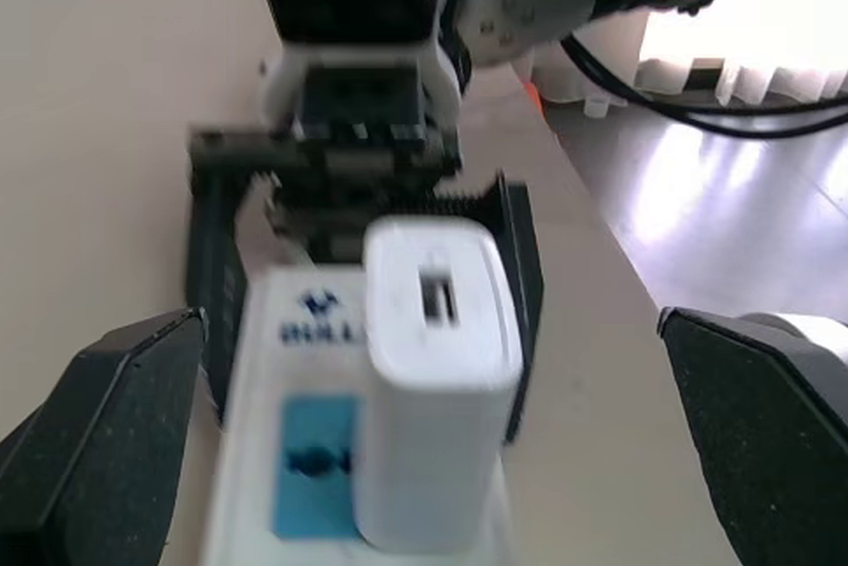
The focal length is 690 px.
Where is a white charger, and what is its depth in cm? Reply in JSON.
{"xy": [442, 326], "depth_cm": 12.1}
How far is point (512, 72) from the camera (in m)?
0.373
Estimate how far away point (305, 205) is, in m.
0.217
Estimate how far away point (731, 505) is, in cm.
8.5
